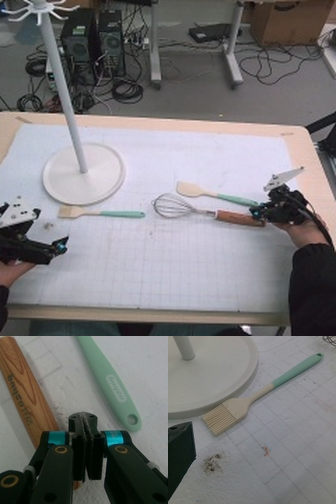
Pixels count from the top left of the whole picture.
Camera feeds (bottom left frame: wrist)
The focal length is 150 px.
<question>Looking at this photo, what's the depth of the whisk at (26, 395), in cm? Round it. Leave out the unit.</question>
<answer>11</answer>
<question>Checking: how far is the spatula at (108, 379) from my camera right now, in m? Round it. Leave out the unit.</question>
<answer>0.12</answer>
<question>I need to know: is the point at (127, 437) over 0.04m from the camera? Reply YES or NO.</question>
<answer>YES</answer>
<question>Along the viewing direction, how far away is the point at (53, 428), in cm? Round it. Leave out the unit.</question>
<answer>10</answer>
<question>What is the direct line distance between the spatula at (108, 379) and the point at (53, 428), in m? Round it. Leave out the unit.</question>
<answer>0.06</answer>
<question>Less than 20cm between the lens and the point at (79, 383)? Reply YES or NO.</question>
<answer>YES</answer>
